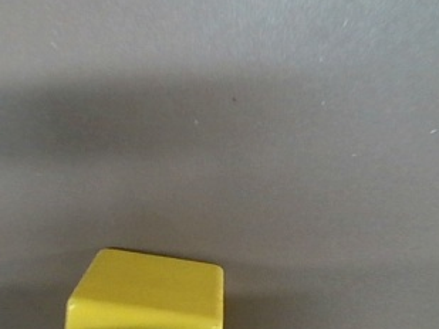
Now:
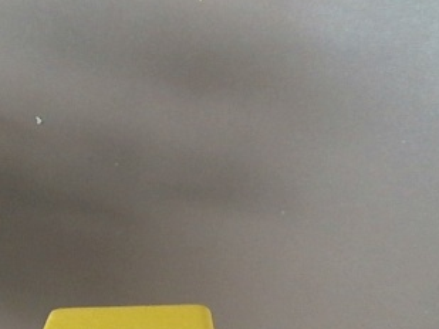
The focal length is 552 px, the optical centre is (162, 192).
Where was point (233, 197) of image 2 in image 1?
out of view
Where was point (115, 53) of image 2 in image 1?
out of view
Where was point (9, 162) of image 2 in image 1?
out of view
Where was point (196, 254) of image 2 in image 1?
out of view
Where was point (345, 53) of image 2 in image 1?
out of view
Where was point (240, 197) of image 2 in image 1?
out of view
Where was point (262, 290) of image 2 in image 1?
out of view
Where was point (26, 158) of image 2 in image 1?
out of view
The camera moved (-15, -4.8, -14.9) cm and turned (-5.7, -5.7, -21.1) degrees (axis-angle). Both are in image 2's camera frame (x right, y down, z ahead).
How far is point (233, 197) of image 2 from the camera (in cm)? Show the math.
In image 1: out of view, so can't triangulate
Depth by eye: about 38.8 cm
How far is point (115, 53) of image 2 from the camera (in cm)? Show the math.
In image 1: out of view, so can't triangulate
Depth by eye: about 38.5 cm
